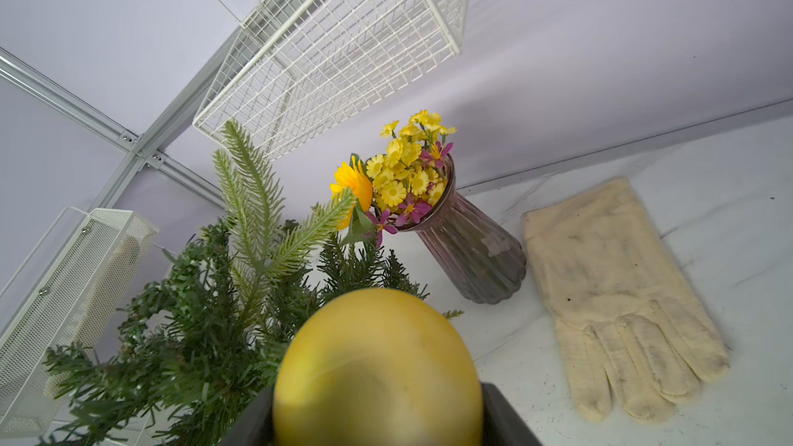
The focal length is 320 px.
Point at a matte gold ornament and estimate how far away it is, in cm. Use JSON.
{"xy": [378, 406], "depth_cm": 7.3}
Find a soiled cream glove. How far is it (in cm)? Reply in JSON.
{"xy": [637, 333], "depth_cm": 32.1}
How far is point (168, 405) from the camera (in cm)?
15.5
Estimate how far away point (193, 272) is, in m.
0.170
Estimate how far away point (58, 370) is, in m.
0.181
